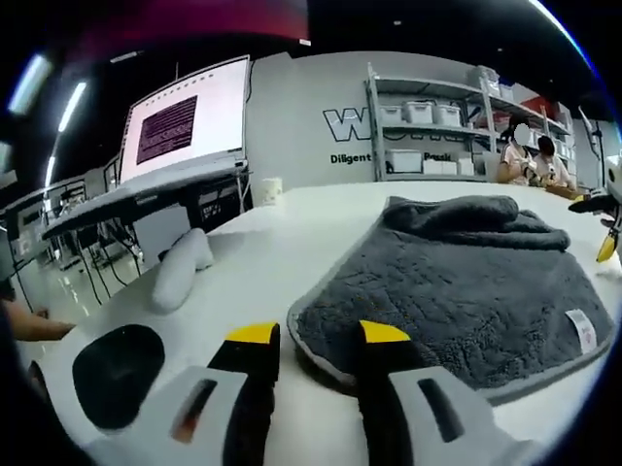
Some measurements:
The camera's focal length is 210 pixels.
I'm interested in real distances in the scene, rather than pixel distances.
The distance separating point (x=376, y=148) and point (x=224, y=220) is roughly 7 ft.
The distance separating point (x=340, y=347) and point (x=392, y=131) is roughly 9 ft.
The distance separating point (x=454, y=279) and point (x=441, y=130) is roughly 9 ft.
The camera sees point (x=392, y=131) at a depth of 8 ft.
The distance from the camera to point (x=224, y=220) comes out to 8 ft.
